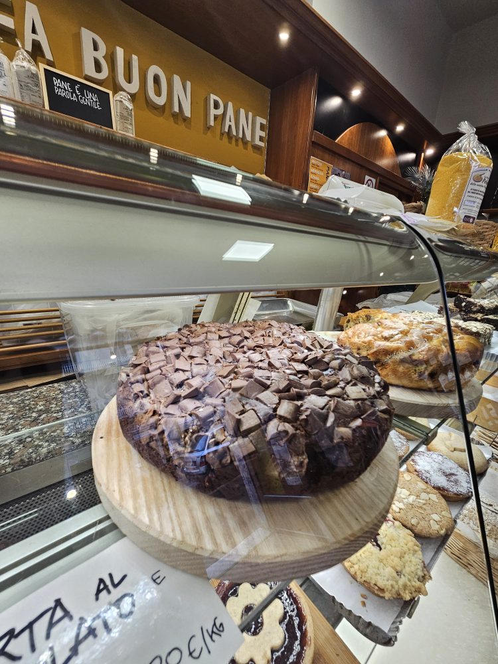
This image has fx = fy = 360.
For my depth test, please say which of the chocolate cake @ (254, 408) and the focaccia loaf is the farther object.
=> The focaccia loaf.
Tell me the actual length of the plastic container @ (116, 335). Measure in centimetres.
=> Approximately 21.7cm.
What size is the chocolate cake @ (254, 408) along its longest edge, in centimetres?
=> Approximately 27.1cm.
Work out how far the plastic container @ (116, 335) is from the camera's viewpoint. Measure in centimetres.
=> Approximately 55.6cm.
